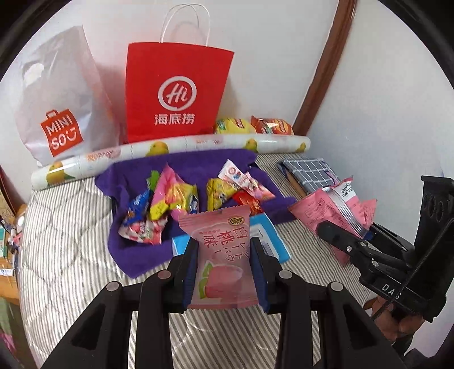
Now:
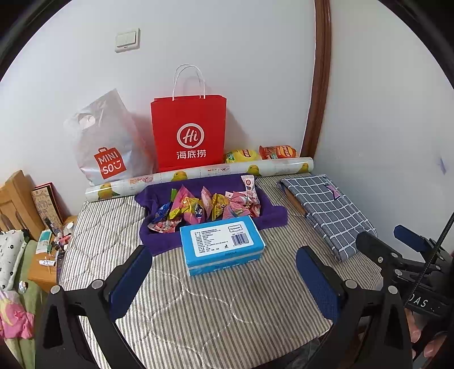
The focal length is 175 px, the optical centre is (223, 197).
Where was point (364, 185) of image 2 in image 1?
[360, 176]
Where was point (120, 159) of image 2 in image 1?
[75, 125]
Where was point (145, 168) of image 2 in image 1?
[108, 138]
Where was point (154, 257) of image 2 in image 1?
[134, 280]
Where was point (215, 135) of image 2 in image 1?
[210, 96]
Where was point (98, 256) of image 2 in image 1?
[57, 280]
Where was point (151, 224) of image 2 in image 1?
[123, 227]
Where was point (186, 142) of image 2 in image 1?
[170, 102]
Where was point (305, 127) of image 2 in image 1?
[301, 102]
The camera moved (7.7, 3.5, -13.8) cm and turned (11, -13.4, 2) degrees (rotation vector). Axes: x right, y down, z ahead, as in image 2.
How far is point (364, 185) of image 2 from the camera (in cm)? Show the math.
Same point in image 1: (360, 176)
Lens distortion: too large to triangulate
Depth by eye ≈ 53.3 cm
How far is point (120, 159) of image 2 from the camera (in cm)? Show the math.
Same point in image 1: (75, 125)
Lens distortion: too large to triangulate
Depth by eye ≈ 45.1 cm
